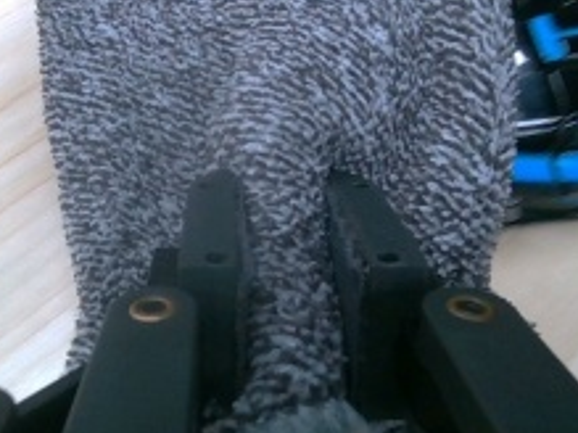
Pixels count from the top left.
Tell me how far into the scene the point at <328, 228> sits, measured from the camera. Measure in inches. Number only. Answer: 3.6
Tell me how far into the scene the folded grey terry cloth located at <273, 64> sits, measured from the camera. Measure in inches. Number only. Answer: 4.0
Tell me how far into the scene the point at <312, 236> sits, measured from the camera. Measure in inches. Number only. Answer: 3.6
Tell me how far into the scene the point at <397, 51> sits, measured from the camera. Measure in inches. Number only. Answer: 4.2
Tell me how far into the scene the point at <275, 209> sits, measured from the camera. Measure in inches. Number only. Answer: 3.6
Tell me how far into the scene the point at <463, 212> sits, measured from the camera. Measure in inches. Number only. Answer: 3.9
